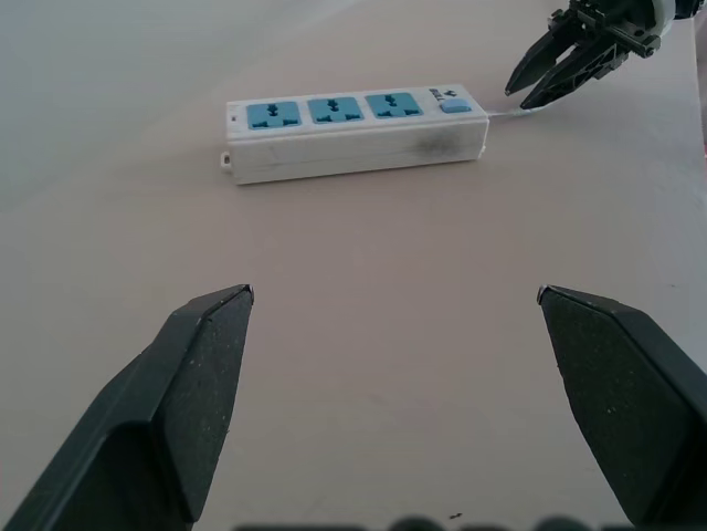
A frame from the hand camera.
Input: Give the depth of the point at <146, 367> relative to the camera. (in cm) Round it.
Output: 6 centimeters
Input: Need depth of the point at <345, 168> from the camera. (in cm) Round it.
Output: 30 centimeters
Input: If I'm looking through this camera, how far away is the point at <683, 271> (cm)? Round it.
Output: 25 centimeters
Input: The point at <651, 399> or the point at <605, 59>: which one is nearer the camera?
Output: the point at <651, 399>
